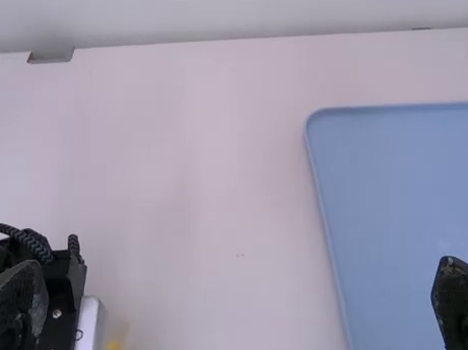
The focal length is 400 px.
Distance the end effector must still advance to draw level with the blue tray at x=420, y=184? 11.4 inches
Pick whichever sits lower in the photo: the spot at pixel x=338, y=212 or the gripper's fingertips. the gripper's fingertips
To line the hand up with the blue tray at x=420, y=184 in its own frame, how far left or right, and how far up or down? 7.6 inches to the right, 6.3 inches down
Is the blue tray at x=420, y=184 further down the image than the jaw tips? no
